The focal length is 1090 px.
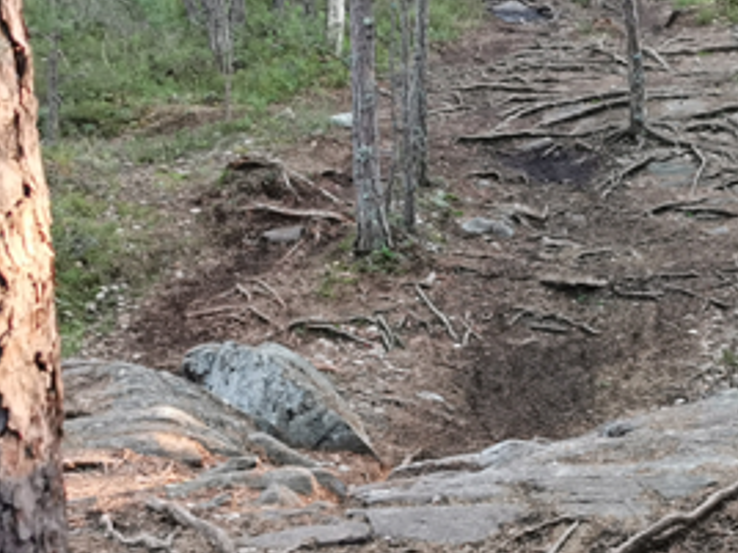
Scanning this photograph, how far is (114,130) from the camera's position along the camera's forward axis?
16.4 meters

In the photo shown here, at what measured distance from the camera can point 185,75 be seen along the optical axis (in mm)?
18966

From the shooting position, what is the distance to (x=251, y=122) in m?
15.8

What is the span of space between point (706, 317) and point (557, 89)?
7.65 metres

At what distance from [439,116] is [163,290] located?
7.12 metres

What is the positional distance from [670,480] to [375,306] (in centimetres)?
530

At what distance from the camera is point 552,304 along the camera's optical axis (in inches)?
415

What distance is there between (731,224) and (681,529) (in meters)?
8.14

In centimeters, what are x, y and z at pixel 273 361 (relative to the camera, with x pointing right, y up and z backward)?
(-65, -60, -780)

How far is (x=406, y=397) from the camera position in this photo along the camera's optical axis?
28.6 ft

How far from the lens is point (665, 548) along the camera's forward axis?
437 centimetres

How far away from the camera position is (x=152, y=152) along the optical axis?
14574mm

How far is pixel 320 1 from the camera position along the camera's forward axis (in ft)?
76.7

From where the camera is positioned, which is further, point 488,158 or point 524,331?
point 488,158

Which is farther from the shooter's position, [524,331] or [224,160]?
[224,160]

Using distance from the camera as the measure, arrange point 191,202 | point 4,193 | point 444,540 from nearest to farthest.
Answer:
point 4,193 → point 444,540 → point 191,202

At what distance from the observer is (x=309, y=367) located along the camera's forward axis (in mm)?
8184

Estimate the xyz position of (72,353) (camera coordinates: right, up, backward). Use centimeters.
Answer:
(-240, -63, -929)

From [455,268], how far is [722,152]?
15.5 ft

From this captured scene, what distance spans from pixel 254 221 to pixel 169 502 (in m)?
6.97

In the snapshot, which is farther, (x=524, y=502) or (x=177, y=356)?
(x=177, y=356)

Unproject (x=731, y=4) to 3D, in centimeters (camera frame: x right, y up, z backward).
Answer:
(732, 552, -2128)

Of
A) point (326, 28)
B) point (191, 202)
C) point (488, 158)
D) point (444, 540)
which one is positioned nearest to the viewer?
point (444, 540)
